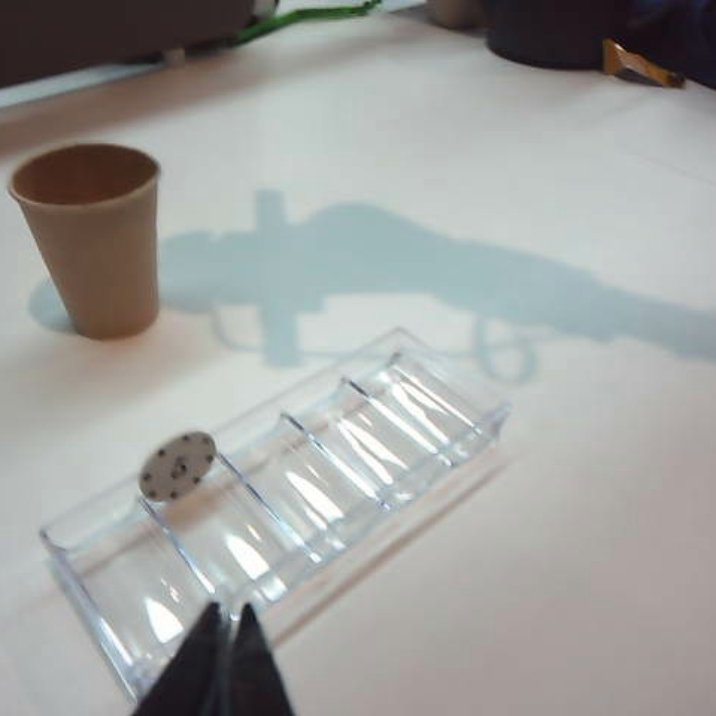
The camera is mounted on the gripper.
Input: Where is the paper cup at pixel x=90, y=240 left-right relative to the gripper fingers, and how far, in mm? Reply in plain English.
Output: Taken left-right from the claw, the paper cup at pixel x=90, y=240 is located 94 millimetres left.
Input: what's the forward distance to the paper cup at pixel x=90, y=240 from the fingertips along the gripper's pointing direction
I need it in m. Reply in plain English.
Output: The approach-axis offset between the TCP and the paper cup at pixel x=90, y=240 is 0.258 metres.
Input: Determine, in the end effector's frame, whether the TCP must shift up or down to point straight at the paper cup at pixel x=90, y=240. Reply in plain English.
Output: For pointing at the paper cup at pixel x=90, y=240, the required vertical shift in the gripper's frame is down.
